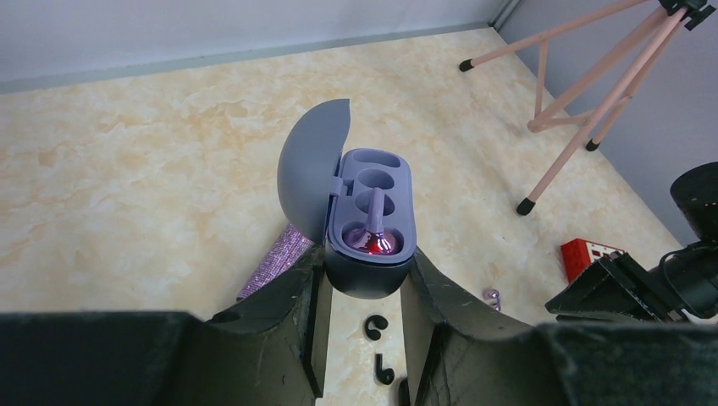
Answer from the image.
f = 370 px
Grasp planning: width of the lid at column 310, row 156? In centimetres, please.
1.8 cm
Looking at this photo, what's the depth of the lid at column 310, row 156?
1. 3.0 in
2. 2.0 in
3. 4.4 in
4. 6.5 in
3
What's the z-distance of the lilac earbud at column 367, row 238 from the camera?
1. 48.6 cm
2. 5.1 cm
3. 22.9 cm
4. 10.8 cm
4
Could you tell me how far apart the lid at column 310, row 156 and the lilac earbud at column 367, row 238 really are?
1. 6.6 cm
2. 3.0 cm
2
